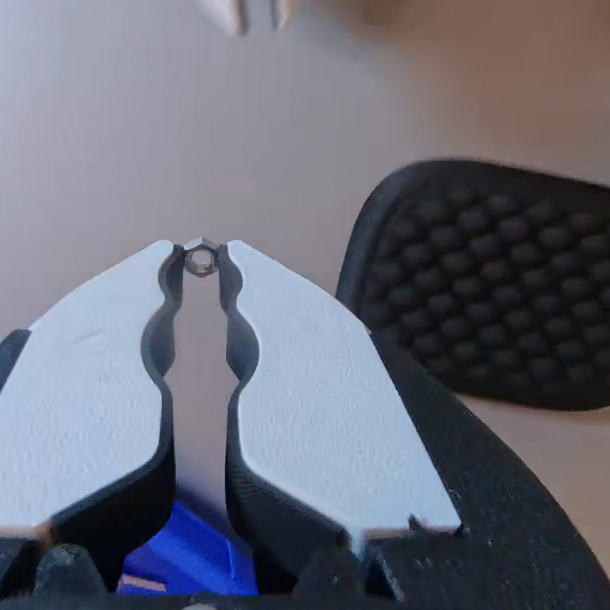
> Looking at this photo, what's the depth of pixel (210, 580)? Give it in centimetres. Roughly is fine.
30 cm
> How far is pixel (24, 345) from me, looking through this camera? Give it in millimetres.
84 mm
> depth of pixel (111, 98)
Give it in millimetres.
255 mm
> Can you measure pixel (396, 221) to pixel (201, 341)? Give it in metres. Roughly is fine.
0.13 m
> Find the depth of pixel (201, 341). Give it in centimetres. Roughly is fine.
31 cm
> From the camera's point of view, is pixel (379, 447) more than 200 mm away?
no
